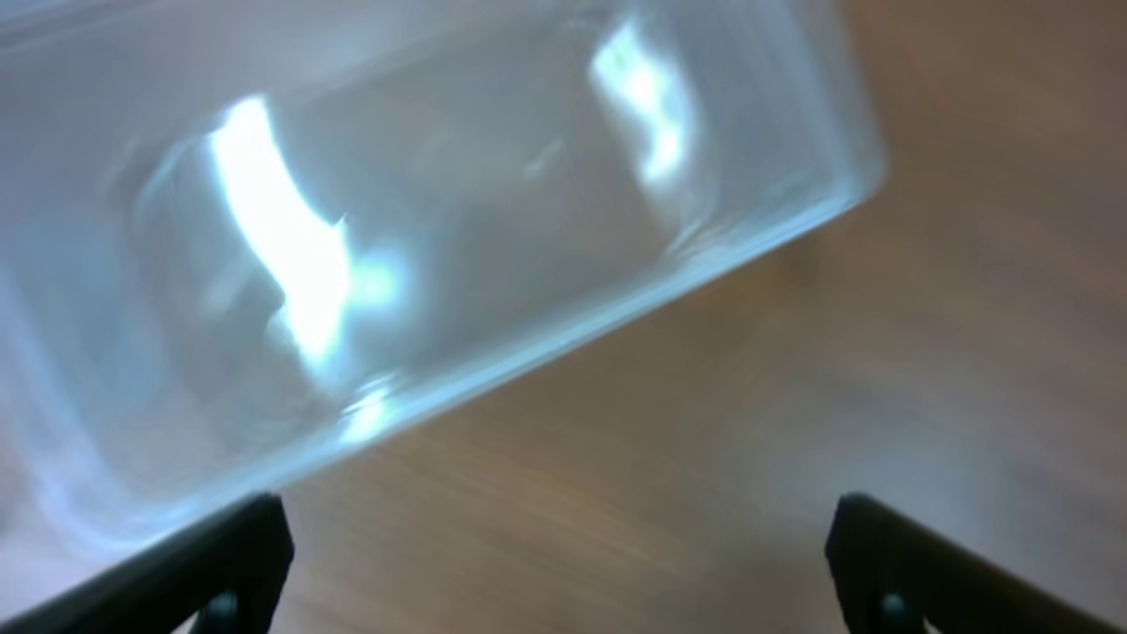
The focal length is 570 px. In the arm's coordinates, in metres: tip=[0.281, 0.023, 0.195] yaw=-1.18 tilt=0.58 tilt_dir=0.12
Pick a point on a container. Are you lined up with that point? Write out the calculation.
Container: at (354, 196)
Going straight down, the gripper lands at: (494, 420)
Error right in the picture: about -0.076 m
Error up in the picture: about 0.117 m
Picture right, in the arm's axes = (cos(yaw), sin(yaw)) = (cos(-1.18), sin(-1.18)) = (0.381, -0.925)
Picture up, in the arm's axes = (-sin(yaw), cos(yaw)) = (0.925, 0.381)
Move = error right * picture right + error up * picture up = -0.076 * (0.381, -0.925) + 0.117 * (0.925, 0.381) = (0.079, 0.115) m
Goal = tip + move = (0.281, 0.023) + (0.079, 0.115) = (0.360, 0.138) m
Distance to move = sqrt(0.079^2 + 0.115^2) = 0.140 m
Lined up (within 0.02 m)? 0.140 >= 0.02, so no
